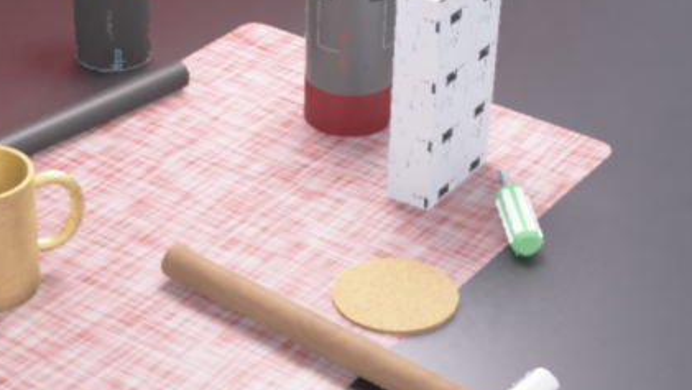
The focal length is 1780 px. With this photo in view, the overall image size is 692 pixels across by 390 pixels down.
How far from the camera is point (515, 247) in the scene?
1341 millimetres

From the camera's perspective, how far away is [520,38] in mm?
1665

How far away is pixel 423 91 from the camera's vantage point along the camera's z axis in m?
1.349

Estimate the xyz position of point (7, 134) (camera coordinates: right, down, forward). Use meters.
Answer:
(-0.267, -0.048, 1.428)

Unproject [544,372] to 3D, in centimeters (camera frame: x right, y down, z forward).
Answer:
(13.3, 11.9, 118.2)

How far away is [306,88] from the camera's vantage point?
4.916ft

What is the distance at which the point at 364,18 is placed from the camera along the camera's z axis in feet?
4.716

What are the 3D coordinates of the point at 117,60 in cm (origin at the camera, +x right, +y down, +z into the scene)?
(-19.8, -11.7, 156.6)

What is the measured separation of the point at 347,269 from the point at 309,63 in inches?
9.11

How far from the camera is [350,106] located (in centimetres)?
147.8

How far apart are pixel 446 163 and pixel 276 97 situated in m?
0.211

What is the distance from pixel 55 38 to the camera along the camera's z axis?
162.8 cm

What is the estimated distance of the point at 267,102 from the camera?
154.0 cm

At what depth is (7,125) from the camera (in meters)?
1.491
